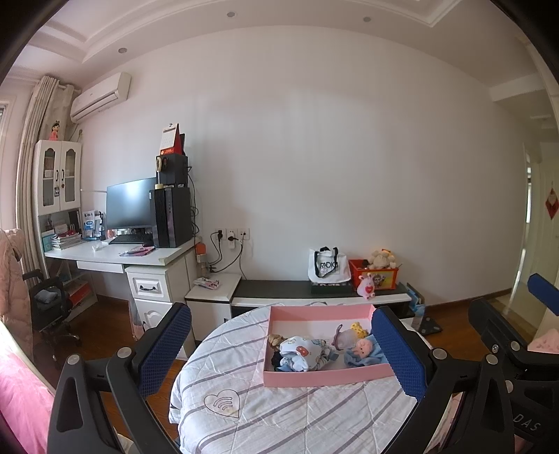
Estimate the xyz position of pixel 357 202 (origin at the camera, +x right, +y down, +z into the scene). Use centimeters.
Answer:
(54.3, -30.1, 146.9)

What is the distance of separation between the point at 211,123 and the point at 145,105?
2.432 ft

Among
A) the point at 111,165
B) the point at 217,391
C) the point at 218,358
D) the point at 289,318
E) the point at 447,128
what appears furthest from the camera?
the point at 111,165

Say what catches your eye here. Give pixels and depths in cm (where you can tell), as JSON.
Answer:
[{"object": "striped white quilt", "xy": [280, 412], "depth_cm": 32.3}, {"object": "low dark cabinet", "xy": [280, 290], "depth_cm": 158.9}, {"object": "white desk", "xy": [115, 253], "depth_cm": 120.2}, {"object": "white printed baby garment", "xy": [297, 353]}, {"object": "white tote bag", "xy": [328, 267], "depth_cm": 145.7}, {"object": "small pink plush", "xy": [366, 287], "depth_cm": 134.1}]

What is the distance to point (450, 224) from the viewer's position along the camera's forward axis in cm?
146.3

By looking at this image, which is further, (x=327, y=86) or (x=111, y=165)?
(x=111, y=165)

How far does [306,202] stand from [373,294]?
30.71 inches

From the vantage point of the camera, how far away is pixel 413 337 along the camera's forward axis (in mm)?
75

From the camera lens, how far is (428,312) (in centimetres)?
169.5

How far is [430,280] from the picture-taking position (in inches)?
62.81

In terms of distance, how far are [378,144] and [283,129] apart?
2.279 feet

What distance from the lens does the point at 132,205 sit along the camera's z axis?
1.383 meters

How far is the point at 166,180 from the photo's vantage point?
3.980 feet

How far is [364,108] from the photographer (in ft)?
4.252

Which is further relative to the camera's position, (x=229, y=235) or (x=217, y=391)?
(x=229, y=235)

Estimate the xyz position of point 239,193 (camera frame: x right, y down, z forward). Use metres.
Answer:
(-0.297, -0.361, 1.485)

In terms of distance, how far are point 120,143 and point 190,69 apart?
0.901 meters

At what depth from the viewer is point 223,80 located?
4.202ft
